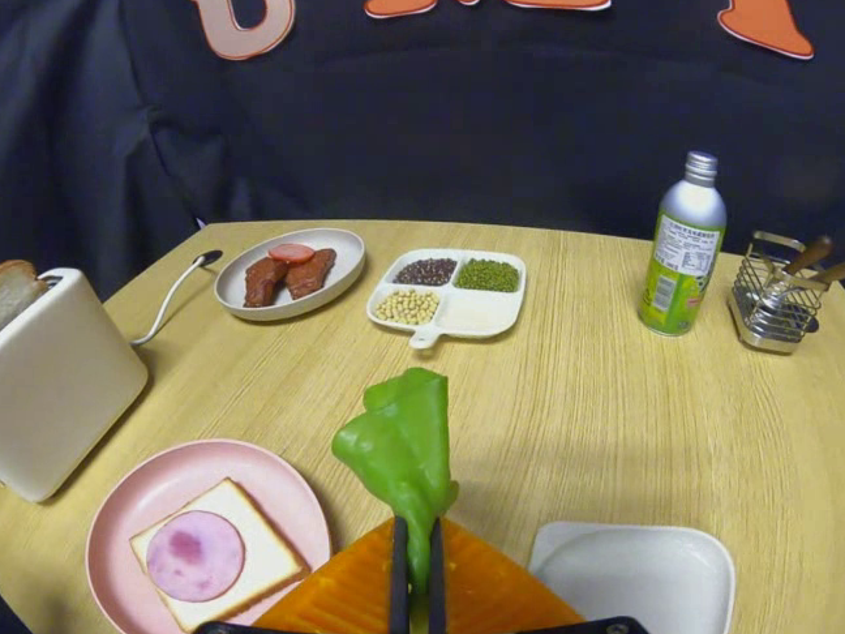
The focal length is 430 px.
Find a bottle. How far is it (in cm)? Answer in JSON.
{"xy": [695, 210], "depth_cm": 27.3}
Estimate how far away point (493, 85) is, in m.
0.51
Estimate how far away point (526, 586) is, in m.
0.09
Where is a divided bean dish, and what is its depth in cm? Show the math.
Position in the image: (434, 308)
Endpoints: (368, 298), (522, 298)
Size in pixels = 522 - 368 = 154 px
Actual size ≈ 16.6 cm
Depth = focal length × actual size / size in pixels = 430 × 16.6 / 154 = 46.4 cm
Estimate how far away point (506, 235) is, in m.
0.58
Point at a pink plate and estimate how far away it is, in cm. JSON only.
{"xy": [196, 465], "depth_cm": 30.0}
